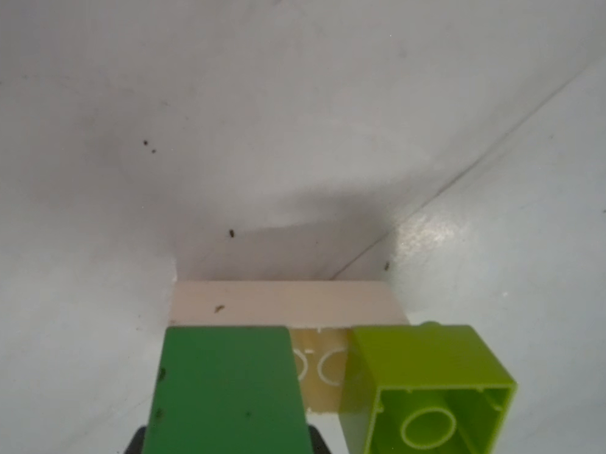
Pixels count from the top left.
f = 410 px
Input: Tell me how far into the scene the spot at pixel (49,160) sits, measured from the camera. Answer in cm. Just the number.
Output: 9.8
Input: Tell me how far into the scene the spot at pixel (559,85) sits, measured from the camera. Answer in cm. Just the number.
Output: 11.6
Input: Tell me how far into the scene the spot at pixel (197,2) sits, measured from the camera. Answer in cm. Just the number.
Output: 9.0
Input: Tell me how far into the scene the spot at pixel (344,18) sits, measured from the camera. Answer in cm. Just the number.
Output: 9.8
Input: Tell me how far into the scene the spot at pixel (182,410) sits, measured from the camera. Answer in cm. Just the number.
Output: 8.2
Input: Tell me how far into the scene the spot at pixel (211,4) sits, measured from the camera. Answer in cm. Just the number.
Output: 9.1
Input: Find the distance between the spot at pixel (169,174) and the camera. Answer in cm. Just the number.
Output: 10.6
